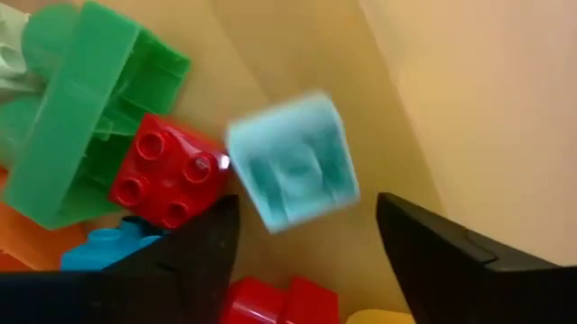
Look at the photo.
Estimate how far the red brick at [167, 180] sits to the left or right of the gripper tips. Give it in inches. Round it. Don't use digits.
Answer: Two inches to the left.
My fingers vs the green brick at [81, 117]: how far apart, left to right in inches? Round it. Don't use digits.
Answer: Three inches to the left.
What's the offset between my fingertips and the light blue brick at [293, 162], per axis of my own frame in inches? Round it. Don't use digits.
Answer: Zero inches to the left, one inch up, zero inches back.
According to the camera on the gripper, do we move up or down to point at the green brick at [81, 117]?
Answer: Up.
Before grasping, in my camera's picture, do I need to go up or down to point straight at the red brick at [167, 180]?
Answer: Up.
